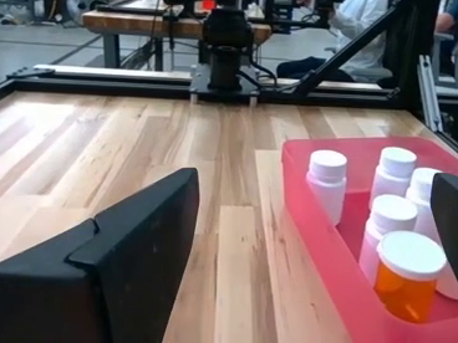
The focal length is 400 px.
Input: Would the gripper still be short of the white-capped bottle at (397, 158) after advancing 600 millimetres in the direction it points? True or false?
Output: false
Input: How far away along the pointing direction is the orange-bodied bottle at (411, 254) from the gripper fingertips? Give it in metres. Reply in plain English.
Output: The approach depth from the fingertips to the orange-bodied bottle at (411, 254) is about 0.14 metres.
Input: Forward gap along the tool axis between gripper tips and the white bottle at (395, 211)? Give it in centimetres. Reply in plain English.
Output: The fingertips would come level with the white bottle at (395, 211) after a forward move of 19 centimetres.
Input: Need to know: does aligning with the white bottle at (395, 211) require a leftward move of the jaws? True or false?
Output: false
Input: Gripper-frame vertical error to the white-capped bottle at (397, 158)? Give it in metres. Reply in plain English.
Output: The gripper's vertical error to the white-capped bottle at (397, 158), expressed in its own frame, is 0.11 metres down.
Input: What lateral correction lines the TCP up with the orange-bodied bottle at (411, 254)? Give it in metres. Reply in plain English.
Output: Measured sideways from the fingers, the position of the orange-bodied bottle at (411, 254) is 0.08 metres to the right.
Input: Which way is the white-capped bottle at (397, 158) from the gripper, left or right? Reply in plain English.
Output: The white-capped bottle at (397, 158) lies to the gripper's right.
